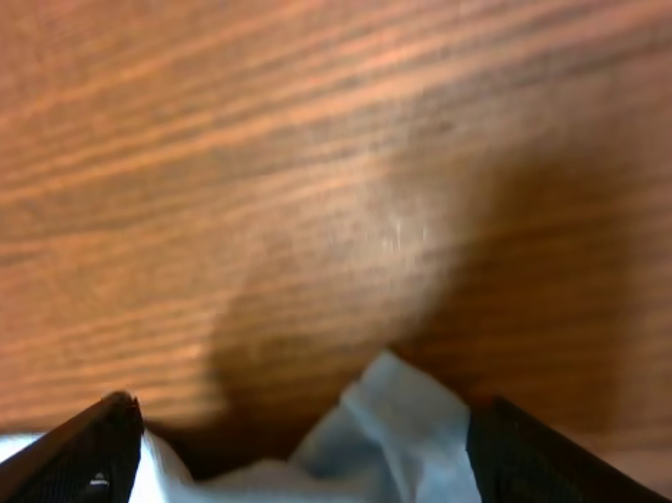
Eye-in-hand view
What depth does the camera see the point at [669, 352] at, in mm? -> 96
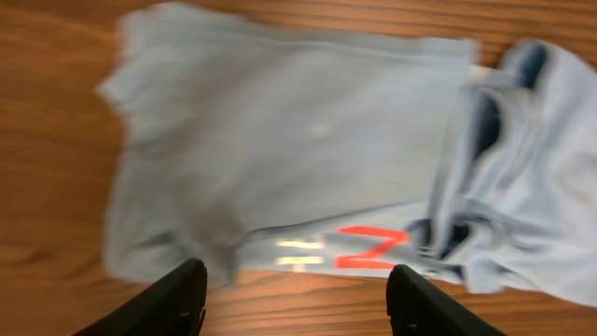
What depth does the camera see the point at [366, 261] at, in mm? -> 236
